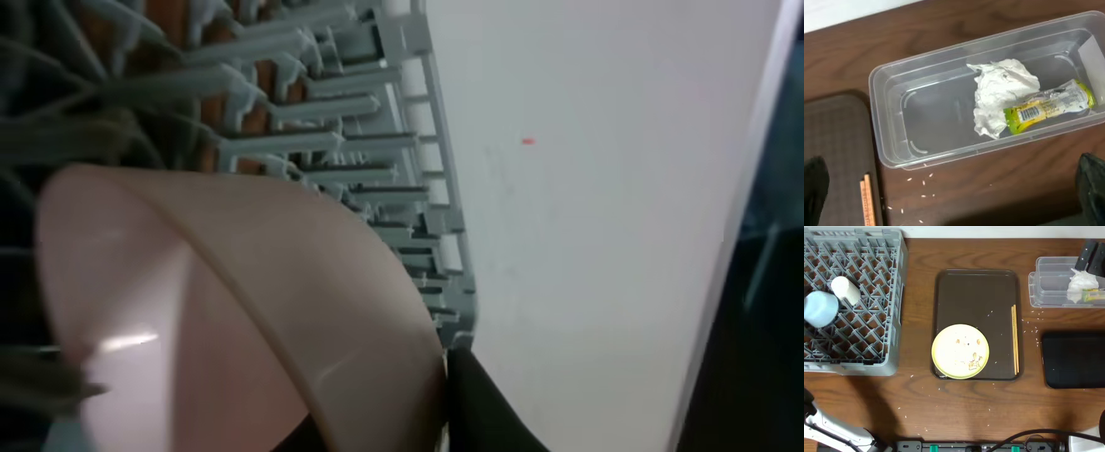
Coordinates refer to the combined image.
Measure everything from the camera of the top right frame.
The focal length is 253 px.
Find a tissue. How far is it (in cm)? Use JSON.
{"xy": [996, 94], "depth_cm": 38.2}
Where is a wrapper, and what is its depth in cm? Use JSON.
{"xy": [1047, 105], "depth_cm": 35.9}
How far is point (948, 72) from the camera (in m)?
0.41
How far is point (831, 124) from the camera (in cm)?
42.1
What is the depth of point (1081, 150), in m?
0.37
